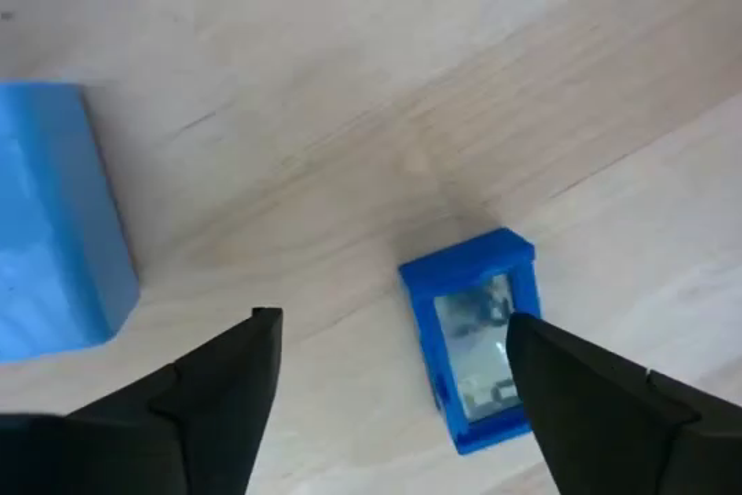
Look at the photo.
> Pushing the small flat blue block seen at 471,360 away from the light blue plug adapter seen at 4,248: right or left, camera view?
right
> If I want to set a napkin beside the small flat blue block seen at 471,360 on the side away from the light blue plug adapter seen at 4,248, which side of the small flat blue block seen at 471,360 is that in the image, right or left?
right
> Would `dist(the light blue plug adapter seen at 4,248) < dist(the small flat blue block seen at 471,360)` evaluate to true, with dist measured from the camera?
yes
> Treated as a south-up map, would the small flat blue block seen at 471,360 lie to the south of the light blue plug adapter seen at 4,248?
no
